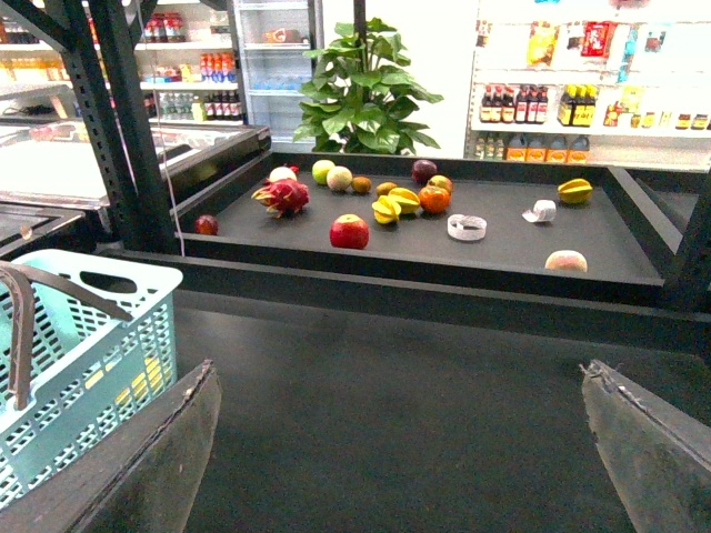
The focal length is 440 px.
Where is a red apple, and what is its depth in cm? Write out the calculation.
Position in the image: (349, 230)
Edge pixels: (330, 229), (369, 233)
Span in pixels = √((369 − 330)² + (233 − 229)²) = 39 px
True span ≈ 9.5 cm
Distance from the camera = focal length × true span ÷ span in pixels = 440 × 9.5 ÷ 39 = 107.2 cm
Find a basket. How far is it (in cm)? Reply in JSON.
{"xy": [100, 365], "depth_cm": 49.3}
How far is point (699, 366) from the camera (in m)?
0.696
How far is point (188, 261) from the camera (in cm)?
89.2
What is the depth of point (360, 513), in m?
0.517
